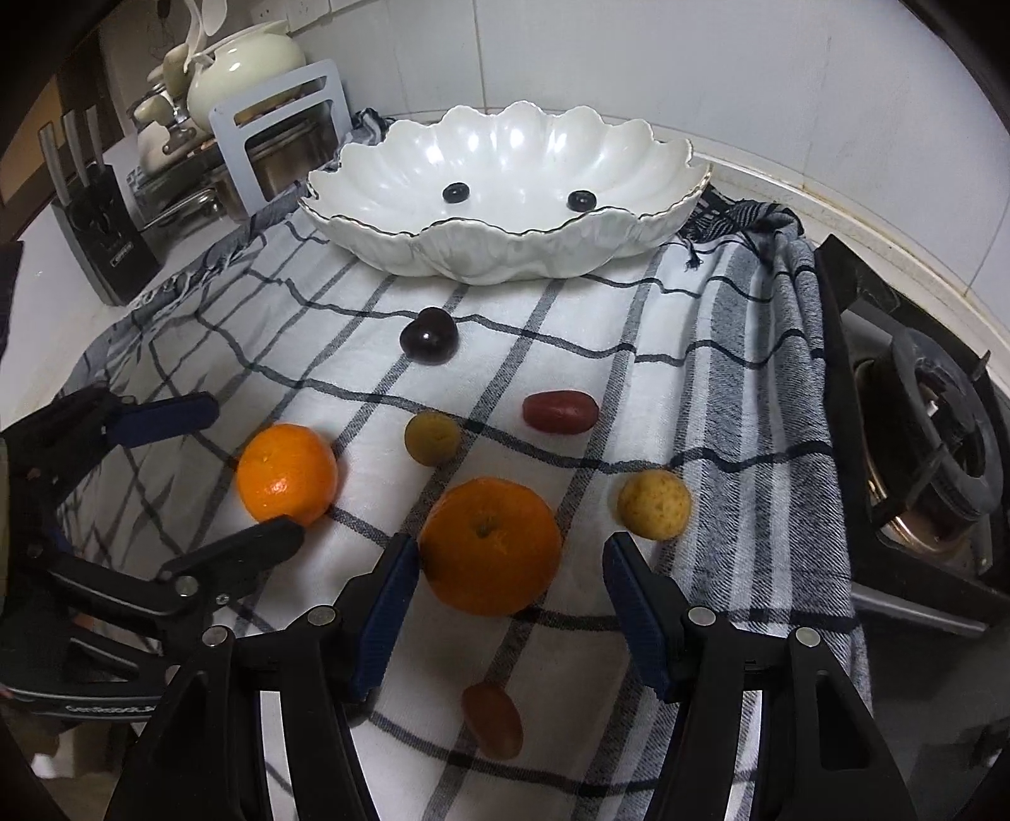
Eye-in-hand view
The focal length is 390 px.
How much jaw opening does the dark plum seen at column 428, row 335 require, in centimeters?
2.8 cm
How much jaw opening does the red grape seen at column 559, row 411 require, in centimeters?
1.9 cm
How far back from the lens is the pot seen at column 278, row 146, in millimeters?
289 mm
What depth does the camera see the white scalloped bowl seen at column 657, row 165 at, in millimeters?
240 mm
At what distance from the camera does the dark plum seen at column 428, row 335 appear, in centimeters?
17.9 cm
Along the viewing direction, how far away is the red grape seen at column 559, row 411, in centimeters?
16.0 cm
